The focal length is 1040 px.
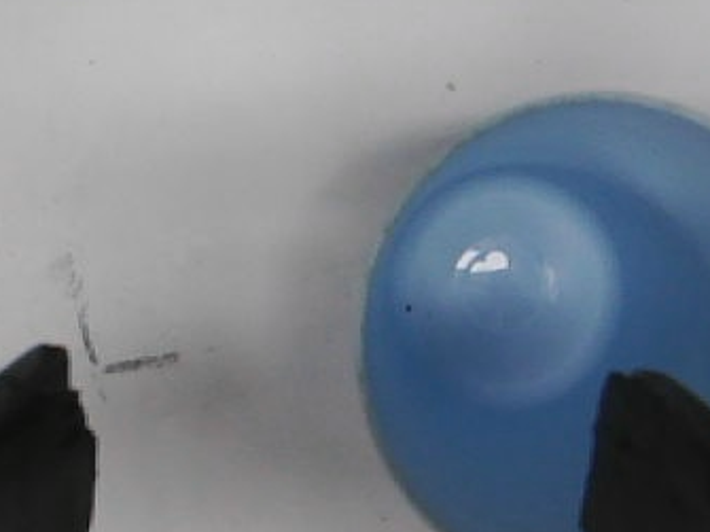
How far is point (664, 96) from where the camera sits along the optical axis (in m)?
0.24

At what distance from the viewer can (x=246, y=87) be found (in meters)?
0.23

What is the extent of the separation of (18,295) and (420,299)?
9.0cm

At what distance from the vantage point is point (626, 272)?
230 millimetres

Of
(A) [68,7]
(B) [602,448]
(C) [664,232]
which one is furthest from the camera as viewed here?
(A) [68,7]

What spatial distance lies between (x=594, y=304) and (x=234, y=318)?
0.270ft

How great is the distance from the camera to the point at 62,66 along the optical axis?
232 mm

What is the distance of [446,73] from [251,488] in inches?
4.11

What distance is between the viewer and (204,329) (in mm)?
237

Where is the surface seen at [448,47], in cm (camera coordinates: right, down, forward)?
(2.2, -5.0, 23.7)

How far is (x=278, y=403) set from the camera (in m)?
0.24

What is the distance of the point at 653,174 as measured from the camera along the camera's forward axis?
0.19 meters

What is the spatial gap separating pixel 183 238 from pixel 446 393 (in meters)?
0.07

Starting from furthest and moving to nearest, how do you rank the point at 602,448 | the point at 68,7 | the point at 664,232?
the point at 68,7, the point at 664,232, the point at 602,448

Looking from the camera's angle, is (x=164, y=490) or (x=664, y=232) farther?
(x=164, y=490)

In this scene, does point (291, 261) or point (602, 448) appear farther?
point (291, 261)

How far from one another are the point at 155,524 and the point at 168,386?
0.03 m

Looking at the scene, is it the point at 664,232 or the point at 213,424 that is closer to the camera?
the point at 664,232

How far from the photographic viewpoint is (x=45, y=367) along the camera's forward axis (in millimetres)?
108

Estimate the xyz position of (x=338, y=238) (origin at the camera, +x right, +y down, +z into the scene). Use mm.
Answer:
(-4, -6, 237)

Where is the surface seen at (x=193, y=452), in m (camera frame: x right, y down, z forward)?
(-0.036, 0.042, 0.238)

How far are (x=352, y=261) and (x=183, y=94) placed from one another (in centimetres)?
5.4

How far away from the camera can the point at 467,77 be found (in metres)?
0.24
